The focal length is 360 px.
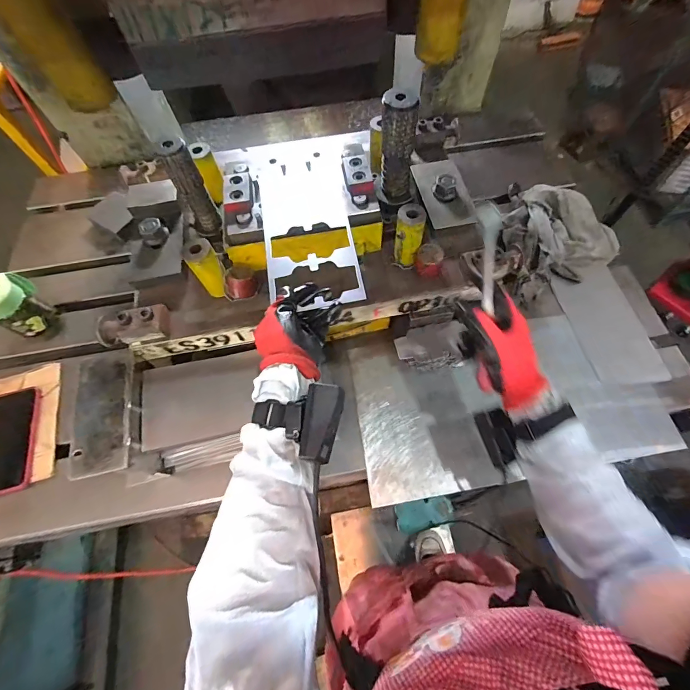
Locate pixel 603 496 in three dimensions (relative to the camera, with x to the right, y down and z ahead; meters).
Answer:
(0.251, 0.145, 0.354)

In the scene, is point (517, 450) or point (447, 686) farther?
point (517, 450)

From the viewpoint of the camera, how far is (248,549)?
303 mm

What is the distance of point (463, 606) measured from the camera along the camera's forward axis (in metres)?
0.432

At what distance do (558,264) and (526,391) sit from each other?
0.405m

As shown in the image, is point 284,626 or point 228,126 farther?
point 228,126

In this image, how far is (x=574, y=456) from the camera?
371 millimetres

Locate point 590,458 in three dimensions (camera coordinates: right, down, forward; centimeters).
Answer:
(25.0, 11.3, 36.9)

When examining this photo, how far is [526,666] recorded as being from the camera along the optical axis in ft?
0.731

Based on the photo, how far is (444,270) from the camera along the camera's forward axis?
58.3 cm

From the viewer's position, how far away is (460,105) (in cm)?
88.4

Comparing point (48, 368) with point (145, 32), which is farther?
point (48, 368)

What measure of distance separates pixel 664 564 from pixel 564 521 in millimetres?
79

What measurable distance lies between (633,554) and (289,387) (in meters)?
0.347

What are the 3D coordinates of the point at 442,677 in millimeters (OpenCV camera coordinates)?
(61, 205, 239)

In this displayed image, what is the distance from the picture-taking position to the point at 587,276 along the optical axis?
70.2 cm

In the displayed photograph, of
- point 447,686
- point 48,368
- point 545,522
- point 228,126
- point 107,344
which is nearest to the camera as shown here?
point 447,686

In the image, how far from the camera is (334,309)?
44.3 cm

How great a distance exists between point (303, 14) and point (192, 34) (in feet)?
0.311

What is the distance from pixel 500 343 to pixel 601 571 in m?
0.231

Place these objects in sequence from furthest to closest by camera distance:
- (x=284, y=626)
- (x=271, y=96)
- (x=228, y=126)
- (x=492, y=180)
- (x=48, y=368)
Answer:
1. (x=271, y=96)
2. (x=228, y=126)
3. (x=492, y=180)
4. (x=48, y=368)
5. (x=284, y=626)

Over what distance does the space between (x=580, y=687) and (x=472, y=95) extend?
106.2 cm

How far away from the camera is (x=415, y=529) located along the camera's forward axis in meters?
1.178
